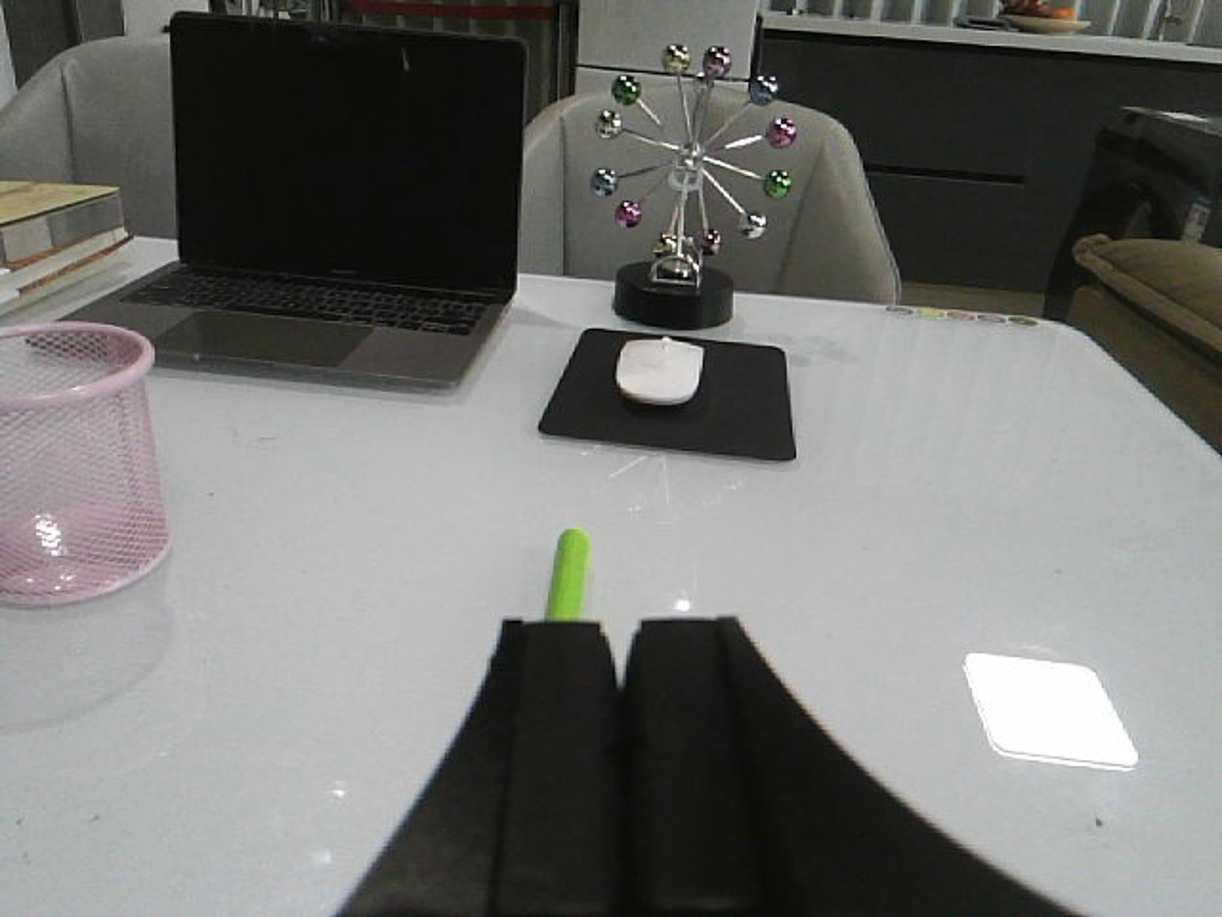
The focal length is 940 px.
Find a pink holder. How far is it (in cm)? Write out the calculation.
Pixel: (83, 511)
Opposite edges: (84, 323), (84, 597)
Apparent span = 597 - 323 = 274 px
Real span ≈ 12.7 cm
Distance = focal length · real span / apparent span = 940 · 12.7 / 274 = 43.6 cm
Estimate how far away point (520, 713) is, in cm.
9.5
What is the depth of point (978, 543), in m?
0.508
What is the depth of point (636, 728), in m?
0.096
